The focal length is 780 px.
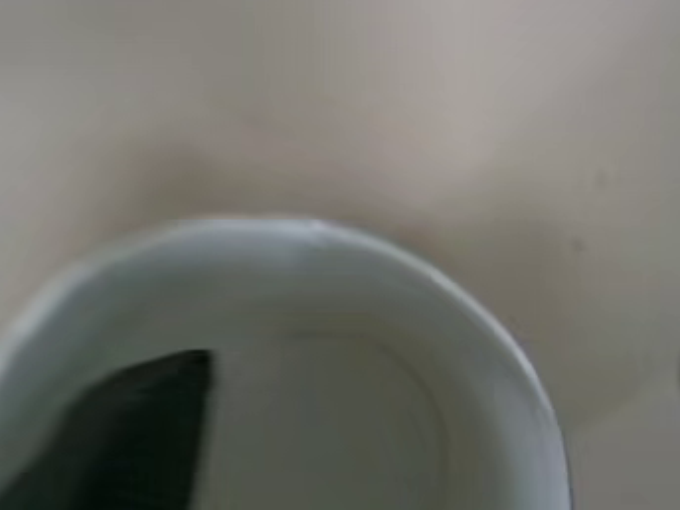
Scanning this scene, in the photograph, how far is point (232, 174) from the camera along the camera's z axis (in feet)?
0.595

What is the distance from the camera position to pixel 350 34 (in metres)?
0.185

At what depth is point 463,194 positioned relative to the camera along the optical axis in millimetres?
181

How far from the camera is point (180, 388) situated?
0.089m

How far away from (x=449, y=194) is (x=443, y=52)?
0.033 metres

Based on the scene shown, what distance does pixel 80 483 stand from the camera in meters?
0.065

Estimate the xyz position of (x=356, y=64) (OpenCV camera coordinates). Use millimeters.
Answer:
(4, -44, 184)

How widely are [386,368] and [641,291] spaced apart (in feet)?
0.203

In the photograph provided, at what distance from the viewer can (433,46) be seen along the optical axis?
185 mm

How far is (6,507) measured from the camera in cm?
6.4

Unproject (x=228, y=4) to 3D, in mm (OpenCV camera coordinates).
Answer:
(-26, -58, 186)

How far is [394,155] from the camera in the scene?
18.2 centimetres

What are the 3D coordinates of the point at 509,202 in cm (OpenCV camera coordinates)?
(3.9, -1.2, 18.0)

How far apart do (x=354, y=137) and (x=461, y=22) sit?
37mm

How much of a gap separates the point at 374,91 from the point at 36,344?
111 millimetres

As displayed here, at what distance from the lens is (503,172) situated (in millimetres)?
181
